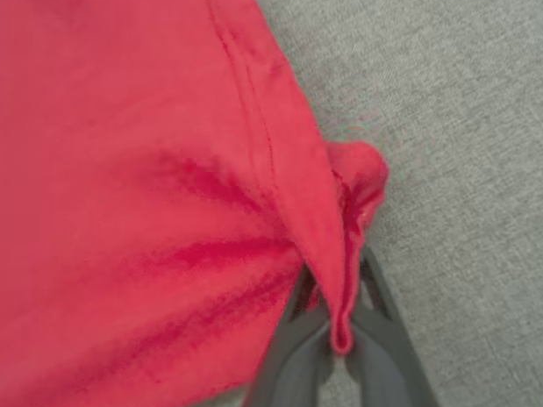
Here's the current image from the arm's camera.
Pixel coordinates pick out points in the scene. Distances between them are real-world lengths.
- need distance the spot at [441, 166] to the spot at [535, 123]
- 2.8 cm.
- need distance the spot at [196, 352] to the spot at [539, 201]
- 10.3 cm.
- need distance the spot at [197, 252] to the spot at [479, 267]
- 8.0 cm.
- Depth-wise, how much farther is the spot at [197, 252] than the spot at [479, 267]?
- 2.8 cm.
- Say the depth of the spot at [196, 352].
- 12.6 cm.
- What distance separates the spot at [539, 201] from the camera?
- 10.5 cm.
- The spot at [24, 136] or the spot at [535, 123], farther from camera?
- The spot at [24, 136].
